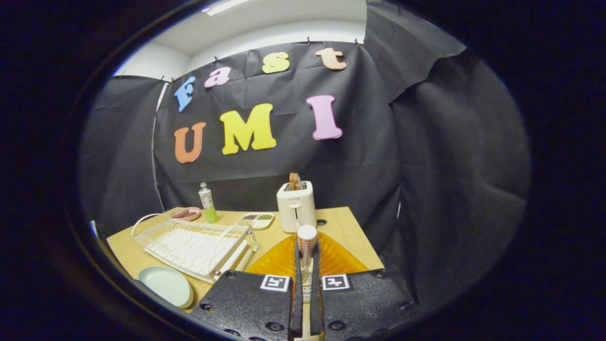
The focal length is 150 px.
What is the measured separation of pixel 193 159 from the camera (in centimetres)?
83.6

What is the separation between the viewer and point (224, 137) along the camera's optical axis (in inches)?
32.82

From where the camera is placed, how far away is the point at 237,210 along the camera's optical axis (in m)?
0.868

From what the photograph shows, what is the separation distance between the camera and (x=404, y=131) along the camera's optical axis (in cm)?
68.8

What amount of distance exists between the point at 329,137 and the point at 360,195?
430 mm

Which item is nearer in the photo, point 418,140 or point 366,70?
point 418,140

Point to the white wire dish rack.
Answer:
(194, 244)

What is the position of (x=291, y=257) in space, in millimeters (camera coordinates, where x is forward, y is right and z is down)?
(93, -12, 68)

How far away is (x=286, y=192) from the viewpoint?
1.647ft

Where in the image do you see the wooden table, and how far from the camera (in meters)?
(348,227), 0.524 meters

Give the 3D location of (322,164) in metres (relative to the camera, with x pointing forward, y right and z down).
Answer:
(0.859, 0.083, -0.067)

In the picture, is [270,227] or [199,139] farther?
[199,139]

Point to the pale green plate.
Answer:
[165,285]

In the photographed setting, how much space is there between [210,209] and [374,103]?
1125 mm

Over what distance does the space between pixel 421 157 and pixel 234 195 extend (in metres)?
1.069

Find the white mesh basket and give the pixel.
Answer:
(307,290)

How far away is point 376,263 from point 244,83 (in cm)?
125.4

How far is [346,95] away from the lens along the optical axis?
78.0cm

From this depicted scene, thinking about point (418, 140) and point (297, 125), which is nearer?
point (418, 140)

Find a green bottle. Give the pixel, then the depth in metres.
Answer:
(208,203), 0.600 metres

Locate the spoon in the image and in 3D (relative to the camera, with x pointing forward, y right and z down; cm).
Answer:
(307, 235), at (10.1, 0.0, 5.0)

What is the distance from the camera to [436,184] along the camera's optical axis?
0.481 m

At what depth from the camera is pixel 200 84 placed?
780mm
